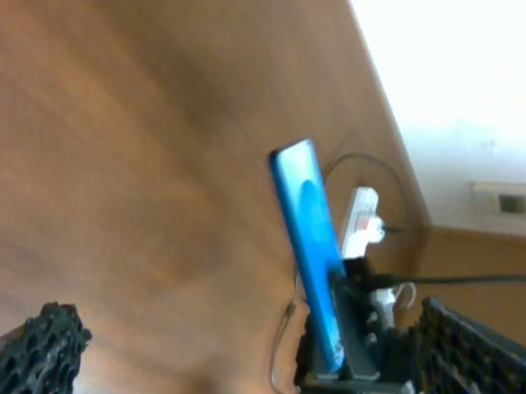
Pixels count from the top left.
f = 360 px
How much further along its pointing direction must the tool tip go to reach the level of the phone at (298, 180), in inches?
5.8 in.

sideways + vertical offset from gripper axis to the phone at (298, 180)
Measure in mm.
Right by 30 mm; down by 22 mm.

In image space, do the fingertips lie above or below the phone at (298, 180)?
Below.

